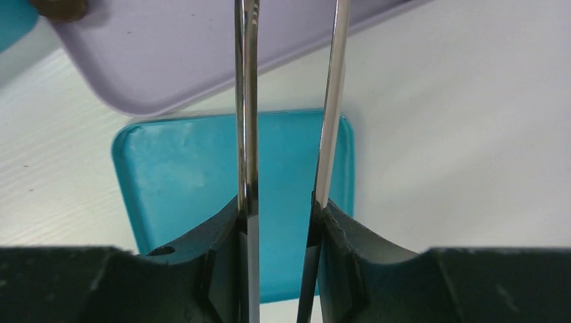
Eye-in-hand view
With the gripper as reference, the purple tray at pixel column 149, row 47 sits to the left.
